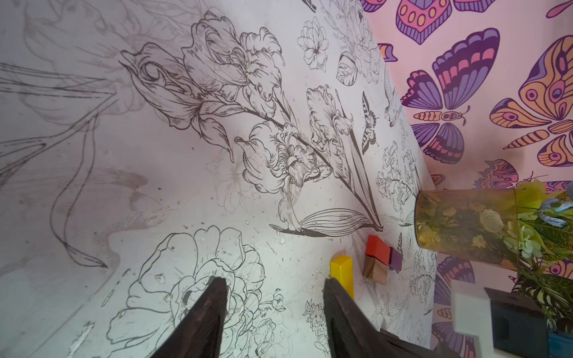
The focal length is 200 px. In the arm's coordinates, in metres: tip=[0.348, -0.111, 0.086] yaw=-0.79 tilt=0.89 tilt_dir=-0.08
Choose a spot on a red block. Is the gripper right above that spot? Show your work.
Red block: at (377, 248)
Going straight down, the gripper lands at: (207, 253)
Gap right in the image: about 0.271 m
Gap up in the image: about -0.043 m (measured parallel to the ground, though from here the point appears above the landing spot)
Image right, in the arm's axes = (cos(yaw), sin(yaw)) = (cos(-0.79), sin(-0.79)) = (0.704, -0.710)
Image up, in the arm's axes = (-sin(yaw), cos(yaw)) = (0.710, 0.704)
Move = gap right * image right + gap up * image up = 0.271 * (0.704, -0.710) + (-0.043) * (0.710, 0.704) = (0.160, -0.223) m
Goal = tip + move = (0.348, -0.111) + (0.160, -0.223) = (0.508, -0.334) m
Length of the move = sqrt(0.160^2 + (-0.223)^2) = 0.274 m
Lined up (within 0.02 m)? 0.274 >= 0.02, so no
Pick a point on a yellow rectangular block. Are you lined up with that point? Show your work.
Yellow rectangular block: at (341, 265)
Going straight down, the gripper lands at: (207, 253)
Gap right in the image: about 0.165 m
Gap up in the image: about -0.044 m
Image right, in the arm's axes = (cos(yaw), sin(yaw)) = (cos(-0.79), sin(-0.79)) = (0.704, -0.710)
Image up, in the arm's axes = (-sin(yaw), cos(yaw)) = (0.710, 0.704)
Move = gap right * image right + gap up * image up = 0.165 * (0.704, -0.710) + (-0.044) * (0.710, 0.704) = (0.085, -0.148) m
Goal = tip + move = (0.348, -0.111) + (0.085, -0.148) = (0.433, -0.259) m
Length of the move = sqrt(0.085^2 + (-0.148)^2) = 0.171 m
Lined up (within 0.02 m)? 0.171 >= 0.02, so no
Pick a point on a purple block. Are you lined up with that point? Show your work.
Purple block: at (394, 265)
Going straight down, the gripper lands at: (207, 253)
Gap right in the image: about 0.348 m
Gap up in the image: about -0.087 m
Image right, in the arm's axes = (cos(yaw), sin(yaw)) = (cos(-0.79), sin(-0.79)) = (0.704, -0.710)
Image up, in the arm's axes = (-sin(yaw), cos(yaw)) = (0.710, 0.704)
Move = gap right * image right + gap up * image up = 0.348 * (0.704, -0.710) + (-0.087) * (0.710, 0.704) = (0.183, -0.308) m
Goal = tip + move = (0.348, -0.111) + (0.183, -0.308) = (0.531, -0.419) m
Length of the move = sqrt(0.183^2 + (-0.308)^2) = 0.358 m
Lined up (within 0.02 m)? 0.358 >= 0.02, so no
